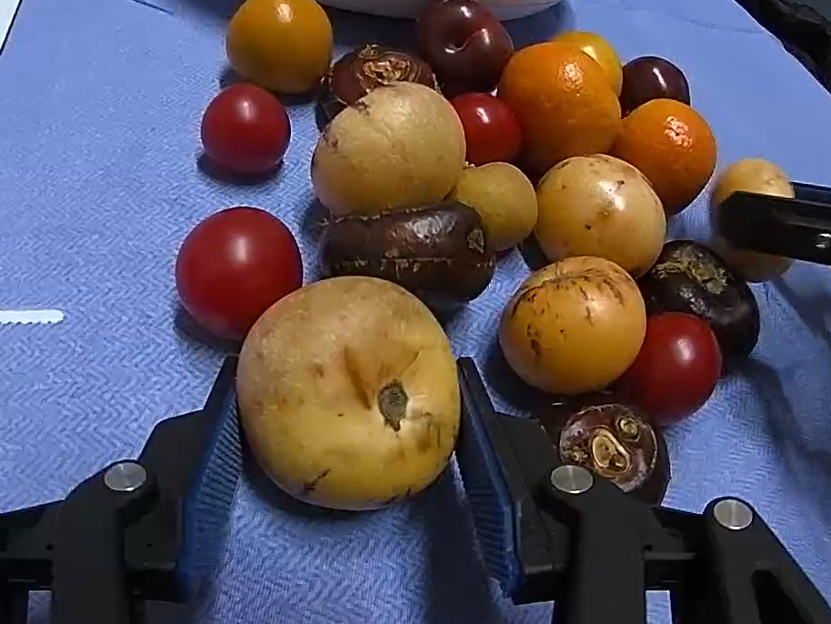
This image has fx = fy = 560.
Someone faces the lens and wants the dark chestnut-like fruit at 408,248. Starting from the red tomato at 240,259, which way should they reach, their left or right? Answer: Left
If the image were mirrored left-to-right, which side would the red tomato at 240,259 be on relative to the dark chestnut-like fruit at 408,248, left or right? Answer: Right
